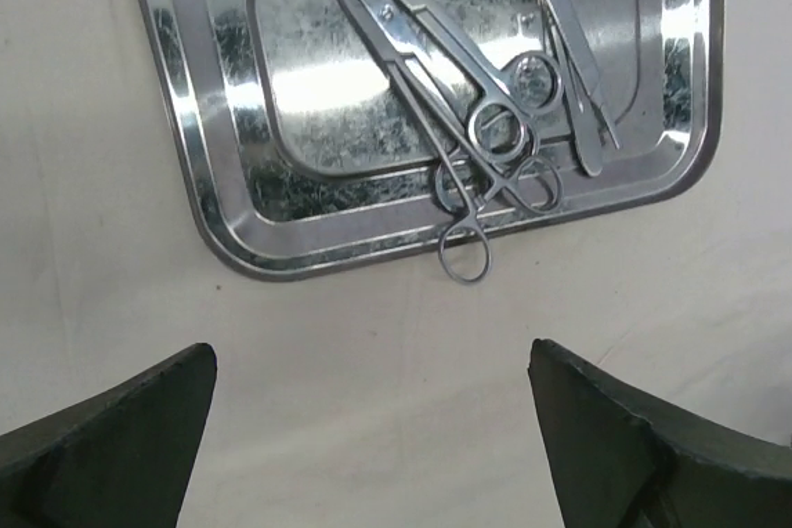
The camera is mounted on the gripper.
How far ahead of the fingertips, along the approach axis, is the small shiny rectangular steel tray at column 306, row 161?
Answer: 3.8 inches.
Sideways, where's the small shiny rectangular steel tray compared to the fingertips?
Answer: Left 1.2 inches.
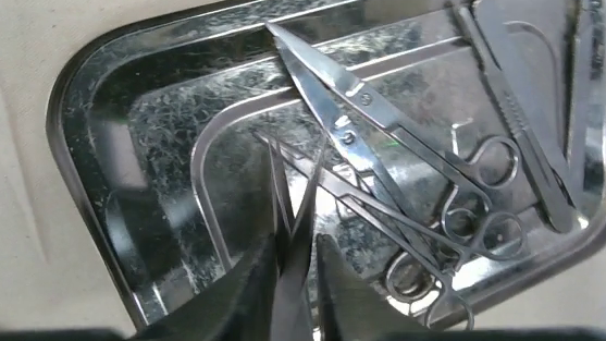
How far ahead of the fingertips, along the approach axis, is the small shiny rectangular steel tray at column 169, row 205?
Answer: 0.5 inches.
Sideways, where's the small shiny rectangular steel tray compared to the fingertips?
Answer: Left 1.9 inches.
